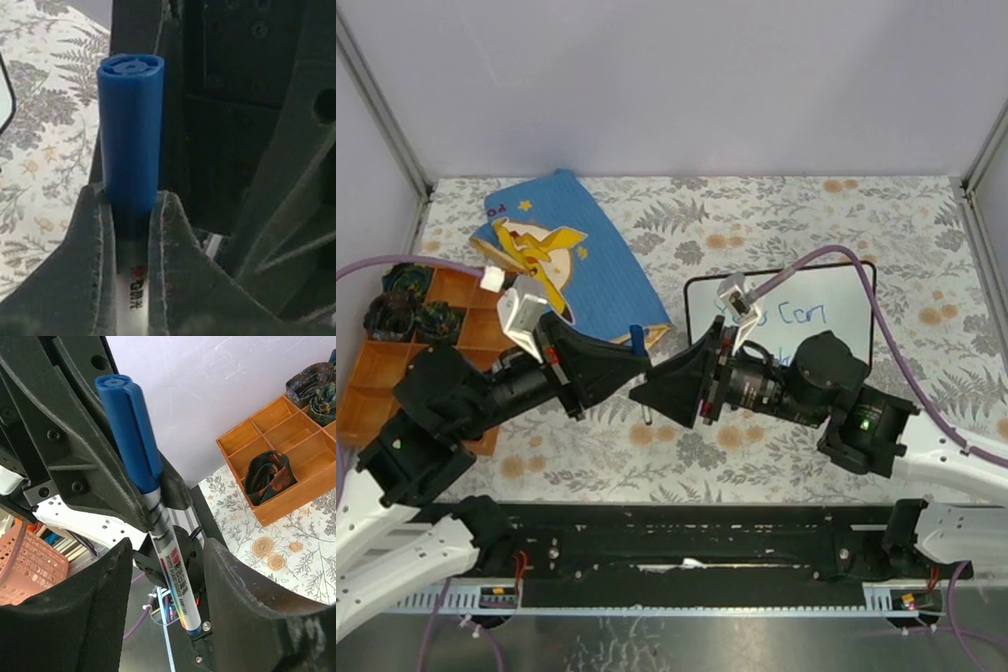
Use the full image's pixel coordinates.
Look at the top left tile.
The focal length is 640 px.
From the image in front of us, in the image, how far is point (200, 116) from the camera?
209 millimetres

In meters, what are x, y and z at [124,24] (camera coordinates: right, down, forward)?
(-0.014, -0.045, 0.196)

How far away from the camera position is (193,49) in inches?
8.00

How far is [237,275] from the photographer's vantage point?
0.157 meters

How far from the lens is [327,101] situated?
0.541 ft

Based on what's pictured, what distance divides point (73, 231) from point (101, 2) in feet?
2.700

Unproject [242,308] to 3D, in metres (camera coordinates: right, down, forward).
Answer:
(0.009, 0.018, 0.082)

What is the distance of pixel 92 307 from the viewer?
0.082 meters

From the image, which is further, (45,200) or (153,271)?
(45,200)

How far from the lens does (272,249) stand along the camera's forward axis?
168 mm

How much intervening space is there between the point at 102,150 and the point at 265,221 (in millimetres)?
56

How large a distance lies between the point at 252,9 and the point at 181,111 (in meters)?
0.039

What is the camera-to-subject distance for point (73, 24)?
808 mm

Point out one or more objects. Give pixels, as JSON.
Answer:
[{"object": "marker", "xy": [127, 269]}]

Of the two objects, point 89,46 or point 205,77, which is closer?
point 205,77

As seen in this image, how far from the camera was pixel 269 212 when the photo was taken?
0.525 feet

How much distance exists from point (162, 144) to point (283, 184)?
0.154 ft

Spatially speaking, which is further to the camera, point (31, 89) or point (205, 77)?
point (31, 89)
